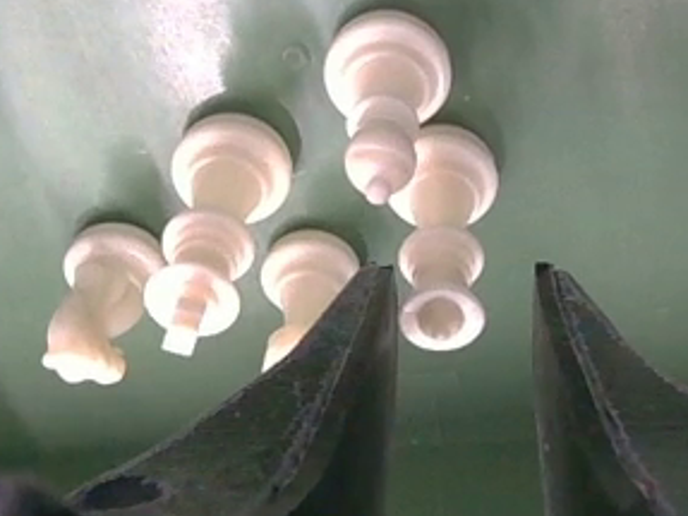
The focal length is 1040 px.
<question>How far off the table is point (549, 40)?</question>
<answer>0.000 metres</answer>
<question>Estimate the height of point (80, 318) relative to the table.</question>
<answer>0.023 metres</answer>
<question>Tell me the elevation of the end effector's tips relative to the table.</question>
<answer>0.034 metres</answer>
